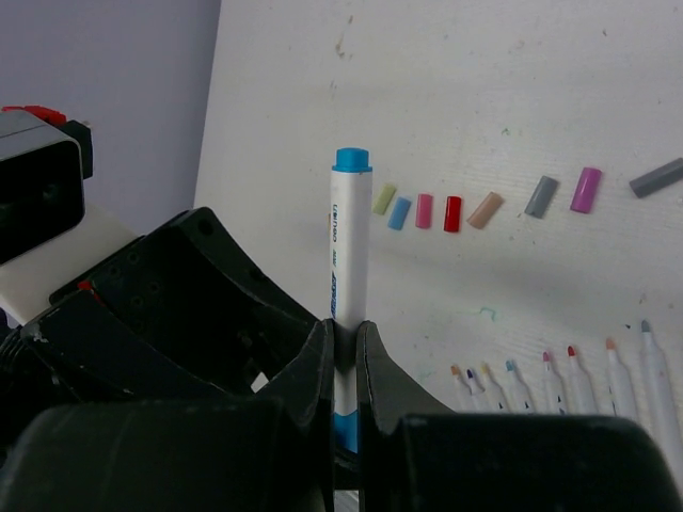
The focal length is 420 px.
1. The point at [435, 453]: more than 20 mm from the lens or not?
yes
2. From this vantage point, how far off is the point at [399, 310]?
about 405 mm
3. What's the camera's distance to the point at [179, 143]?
about 710 mm
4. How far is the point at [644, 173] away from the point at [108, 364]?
about 317 mm
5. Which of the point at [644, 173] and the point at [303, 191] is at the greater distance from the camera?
the point at [303, 191]
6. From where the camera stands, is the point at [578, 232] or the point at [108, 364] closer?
the point at [108, 364]
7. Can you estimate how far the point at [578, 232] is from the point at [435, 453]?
about 307 mm
